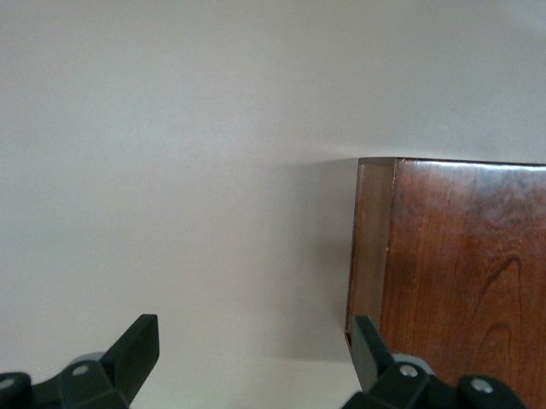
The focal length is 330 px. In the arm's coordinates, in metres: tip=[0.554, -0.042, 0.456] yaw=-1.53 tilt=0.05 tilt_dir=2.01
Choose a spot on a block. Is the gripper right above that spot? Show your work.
Block: pixel (448, 259)
Going straight down, the gripper lands at: (280, 215)
Gap right in the image ≈ 0.213 m
Gap up in the image ≈ -0.033 m
Image right, in the arm's axes = (cos(yaw), sin(yaw)) = (cos(-1.53), sin(-1.53)) = (0.041, -0.999)
Image up, in the arm's axes = (-sin(yaw), cos(yaw)) = (0.999, 0.041)
Move = gap right × image right + gap up × image up = 0.213 × (0.041, -0.999) + (-0.033) × (0.999, 0.041) = (-0.024, -0.214) m
Goal = tip + move = (0.554, -0.042) + (-0.024, -0.214) = (0.530, -0.256) m
Length of the move = √((-0.024)² + (-0.214)²) = 0.215 m
Lined up (within 0.02 m)? 0.215 ≥ 0.02, so no
